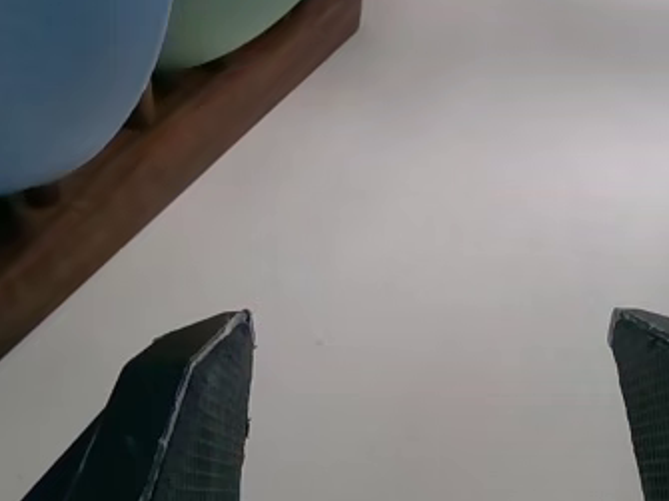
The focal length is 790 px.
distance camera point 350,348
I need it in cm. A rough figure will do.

18 centimeters

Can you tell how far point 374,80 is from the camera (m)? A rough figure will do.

0.28 meters

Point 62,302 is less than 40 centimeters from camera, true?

yes

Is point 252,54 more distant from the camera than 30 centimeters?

no

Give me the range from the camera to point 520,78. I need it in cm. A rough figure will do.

29 centimeters

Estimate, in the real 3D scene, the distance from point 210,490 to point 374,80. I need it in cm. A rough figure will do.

21 centimeters

